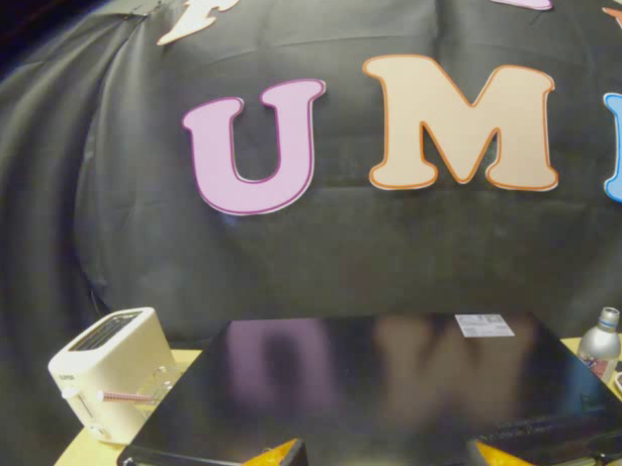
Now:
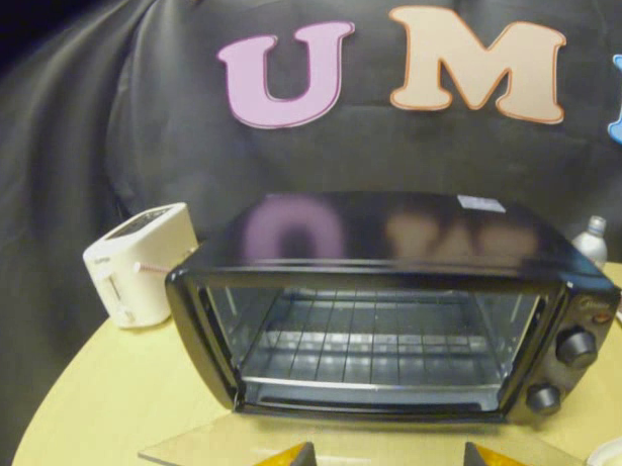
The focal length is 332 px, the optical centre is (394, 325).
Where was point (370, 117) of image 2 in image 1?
[349, 200]
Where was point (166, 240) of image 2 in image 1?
[134, 357]
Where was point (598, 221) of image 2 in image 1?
[610, 313]
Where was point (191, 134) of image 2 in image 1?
[160, 219]
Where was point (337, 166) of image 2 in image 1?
[316, 258]
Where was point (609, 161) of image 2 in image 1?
[606, 224]
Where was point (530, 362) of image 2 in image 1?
out of view
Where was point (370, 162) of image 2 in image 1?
[352, 253]
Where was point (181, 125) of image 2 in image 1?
[149, 208]
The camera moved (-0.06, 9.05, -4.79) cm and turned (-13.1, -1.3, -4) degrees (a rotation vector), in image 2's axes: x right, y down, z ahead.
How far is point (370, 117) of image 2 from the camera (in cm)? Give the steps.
Same point in image 1: (349, 200)
Lens distortion: too large to triangulate
Depth by eye ≈ 52.5 cm
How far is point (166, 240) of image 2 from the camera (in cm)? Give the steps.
Same point in image 1: (134, 357)
Lens distortion: too large to triangulate
Depth by eye ≈ 41.7 cm
